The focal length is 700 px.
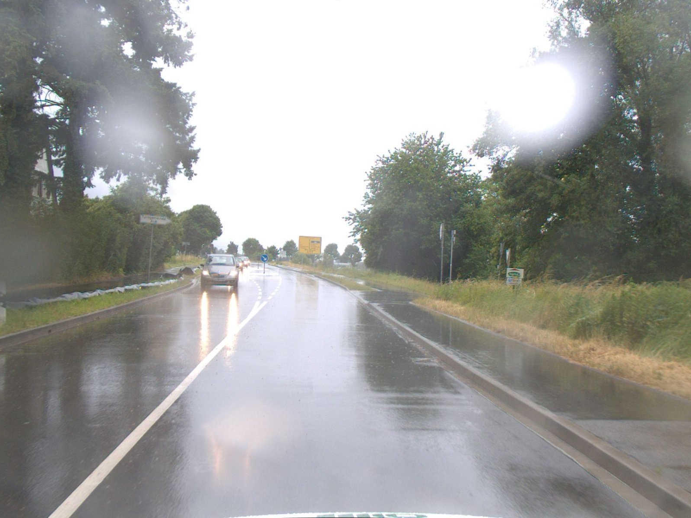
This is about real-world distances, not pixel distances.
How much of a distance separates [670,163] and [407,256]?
137 ft

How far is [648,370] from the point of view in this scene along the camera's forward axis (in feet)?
29.7

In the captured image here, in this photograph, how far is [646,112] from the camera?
32.8 meters

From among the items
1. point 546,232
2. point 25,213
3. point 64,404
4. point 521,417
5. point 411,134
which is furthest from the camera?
point 411,134

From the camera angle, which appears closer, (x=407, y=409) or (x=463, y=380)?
(x=407, y=409)

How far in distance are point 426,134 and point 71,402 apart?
143ft

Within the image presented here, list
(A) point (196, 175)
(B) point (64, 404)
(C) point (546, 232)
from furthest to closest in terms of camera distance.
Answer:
(C) point (546, 232)
(A) point (196, 175)
(B) point (64, 404)

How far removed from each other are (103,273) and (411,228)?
37.4 metres

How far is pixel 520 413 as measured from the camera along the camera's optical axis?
24.0ft

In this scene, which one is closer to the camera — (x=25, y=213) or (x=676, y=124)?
(x=25, y=213)

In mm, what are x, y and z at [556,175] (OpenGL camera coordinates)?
(12560, 4737, -41764)

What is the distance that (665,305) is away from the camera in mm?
10973

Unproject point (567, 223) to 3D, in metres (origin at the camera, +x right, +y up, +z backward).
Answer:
(12.12, 1.83, -38.23)

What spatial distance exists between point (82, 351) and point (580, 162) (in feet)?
97.7

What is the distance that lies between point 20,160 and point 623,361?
75.4 feet

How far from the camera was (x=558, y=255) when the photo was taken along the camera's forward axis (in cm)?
3541

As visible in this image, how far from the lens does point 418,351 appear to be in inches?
495

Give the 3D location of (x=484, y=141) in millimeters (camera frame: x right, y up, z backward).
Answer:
(8325, 6713, -41893)

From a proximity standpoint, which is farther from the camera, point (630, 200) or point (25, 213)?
point (630, 200)

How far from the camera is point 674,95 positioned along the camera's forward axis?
31583mm

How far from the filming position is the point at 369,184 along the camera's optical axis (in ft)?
227

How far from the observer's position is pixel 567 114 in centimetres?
3807

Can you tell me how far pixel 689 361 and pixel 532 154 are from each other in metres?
31.4
